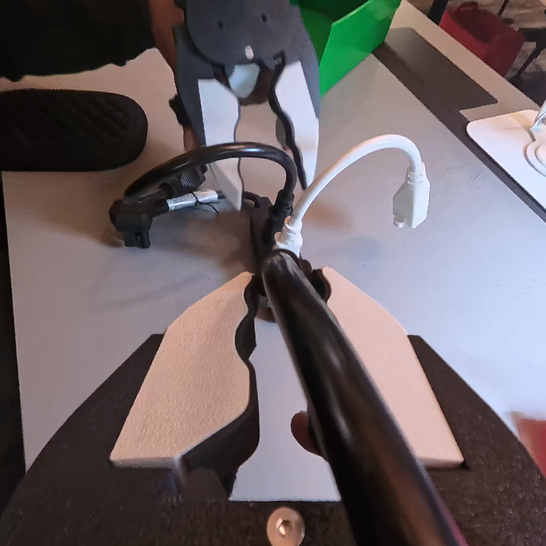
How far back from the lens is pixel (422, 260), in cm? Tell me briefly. From where the picture was taken, pixel (422, 260) is about 34.7 centimetres away.
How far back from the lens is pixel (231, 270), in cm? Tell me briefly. From where the picture was taken, pixel (231, 270) is about 32.6 centimetres away.
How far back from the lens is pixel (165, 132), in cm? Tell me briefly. From where the picture was taken, pixel (165, 132) is about 43.0 centimetres away.
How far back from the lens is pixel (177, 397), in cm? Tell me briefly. From where the picture was taken, pixel (177, 397) is about 7.3 centimetres away.
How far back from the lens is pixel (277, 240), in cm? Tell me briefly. From where the picture was taken, pixel (277, 240) is about 27.4 centimetres away.
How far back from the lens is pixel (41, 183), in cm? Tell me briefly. From where the picture was taken, pixel (41, 183) is about 37.0 centimetres away.
